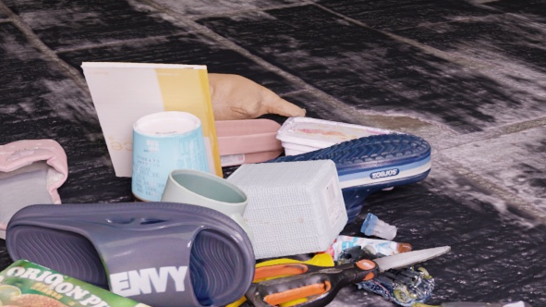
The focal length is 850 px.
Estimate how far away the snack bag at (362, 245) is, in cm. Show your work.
Edge pixels: (324, 251), (409, 244)
Real size ≈ 9.3 cm
Size in the image = √((409 - 324)² + (251 - 244)²) = 85 px
Distance = focal length × real size / size in the image = 850 × 9.3 / 85 = 93.0 cm
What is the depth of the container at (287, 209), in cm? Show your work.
Edge pixels: (243, 214), (347, 214)
Real size ≈ 11.2 cm
Size in the image = 347 - 243 = 104 px
Distance = focal length × real size / size in the image = 850 × 11.2 / 104 = 91.5 cm
